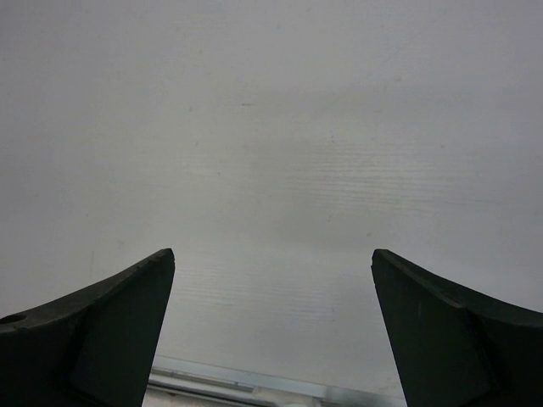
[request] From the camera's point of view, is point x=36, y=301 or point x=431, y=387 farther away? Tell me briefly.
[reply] Probably point x=36, y=301.
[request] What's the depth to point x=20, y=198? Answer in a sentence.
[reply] It's about 40.6 cm away.
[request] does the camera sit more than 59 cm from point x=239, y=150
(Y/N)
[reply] N
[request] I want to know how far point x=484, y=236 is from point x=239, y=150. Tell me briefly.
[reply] About 24.4 cm apart.
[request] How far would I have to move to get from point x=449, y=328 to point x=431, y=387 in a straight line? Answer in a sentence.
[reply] They're about 2.3 cm apart.
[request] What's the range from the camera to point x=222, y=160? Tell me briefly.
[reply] Approximately 35.1 cm.
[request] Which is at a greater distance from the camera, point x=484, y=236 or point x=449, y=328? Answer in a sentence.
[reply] It's point x=484, y=236.
